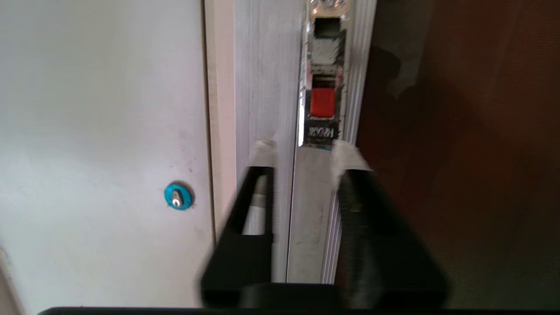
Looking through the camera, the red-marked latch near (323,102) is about 131 millimetres away.
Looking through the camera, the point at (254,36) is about 136 millimetres away.
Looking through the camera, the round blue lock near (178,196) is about 461 millimetres away.
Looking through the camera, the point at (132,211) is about 496 millimetres away.
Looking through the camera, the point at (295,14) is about 129 millimetres away.
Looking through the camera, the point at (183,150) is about 437 millimetres away.
